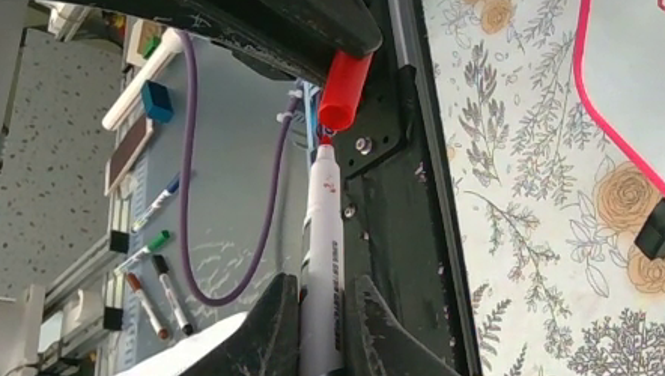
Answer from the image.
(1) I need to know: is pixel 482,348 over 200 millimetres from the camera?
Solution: Yes
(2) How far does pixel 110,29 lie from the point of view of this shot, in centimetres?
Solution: 271.4 centimetres from the camera.
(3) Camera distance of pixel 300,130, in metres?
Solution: Approximately 0.617 metres.
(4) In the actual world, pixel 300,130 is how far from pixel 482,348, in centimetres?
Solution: The distance is about 29.5 centimetres.
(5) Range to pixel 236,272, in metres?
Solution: About 0.632 metres.
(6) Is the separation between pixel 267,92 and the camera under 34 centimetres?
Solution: No
